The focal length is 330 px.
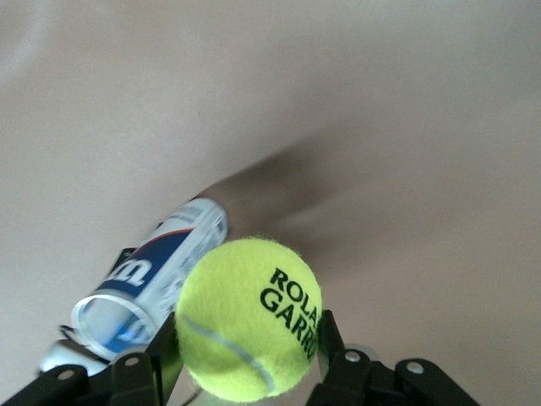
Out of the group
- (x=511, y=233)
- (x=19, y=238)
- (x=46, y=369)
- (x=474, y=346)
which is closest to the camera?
(x=46, y=369)

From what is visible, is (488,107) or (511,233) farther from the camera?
(511,233)

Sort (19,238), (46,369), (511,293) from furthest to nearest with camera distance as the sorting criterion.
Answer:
(19,238)
(511,293)
(46,369)

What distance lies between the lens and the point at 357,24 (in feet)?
0.980

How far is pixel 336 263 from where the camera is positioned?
17.53 inches

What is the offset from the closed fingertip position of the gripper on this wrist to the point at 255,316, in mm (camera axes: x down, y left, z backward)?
(-17, -4, 41)

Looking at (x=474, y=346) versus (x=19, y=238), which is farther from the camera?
(x=19, y=238)

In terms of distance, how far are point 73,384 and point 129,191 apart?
40.2 centimetres

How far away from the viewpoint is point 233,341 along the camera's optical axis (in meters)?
0.121

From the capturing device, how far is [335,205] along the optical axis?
400 millimetres

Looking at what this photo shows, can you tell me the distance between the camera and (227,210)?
44.4 cm

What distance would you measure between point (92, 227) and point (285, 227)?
32.0 centimetres

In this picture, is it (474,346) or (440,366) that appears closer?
(474,346)

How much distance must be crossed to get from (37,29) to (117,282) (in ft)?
1.036

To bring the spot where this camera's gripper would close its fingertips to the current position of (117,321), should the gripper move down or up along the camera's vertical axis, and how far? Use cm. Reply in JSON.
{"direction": "down", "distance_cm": 4.9}

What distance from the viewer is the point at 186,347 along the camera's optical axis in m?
0.130

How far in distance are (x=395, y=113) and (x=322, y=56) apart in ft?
0.305

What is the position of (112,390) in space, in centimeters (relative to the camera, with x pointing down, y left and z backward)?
(5.7, 4.9, -10.0)

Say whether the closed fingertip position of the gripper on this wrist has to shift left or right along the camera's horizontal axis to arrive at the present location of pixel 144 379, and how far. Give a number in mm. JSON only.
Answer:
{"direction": "left", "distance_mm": 29}

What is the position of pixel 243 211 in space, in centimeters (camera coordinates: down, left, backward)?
(1.0, 3.8, -43.9)

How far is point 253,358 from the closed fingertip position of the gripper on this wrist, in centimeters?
4.3

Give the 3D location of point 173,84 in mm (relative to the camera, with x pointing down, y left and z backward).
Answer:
(-137, 113, -372)

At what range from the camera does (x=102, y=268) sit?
1.871ft

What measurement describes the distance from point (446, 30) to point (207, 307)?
12.05 inches

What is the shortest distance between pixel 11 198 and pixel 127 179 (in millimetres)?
242

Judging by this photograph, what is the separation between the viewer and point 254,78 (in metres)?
0.346

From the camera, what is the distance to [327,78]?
0.329 m
